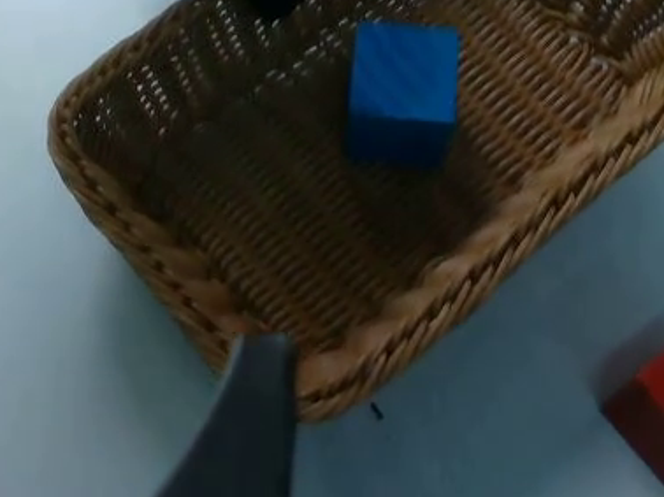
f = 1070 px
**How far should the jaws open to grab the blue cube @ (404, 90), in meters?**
I'd put it at 0.050m.

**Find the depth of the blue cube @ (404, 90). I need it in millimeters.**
It's about 503mm away.

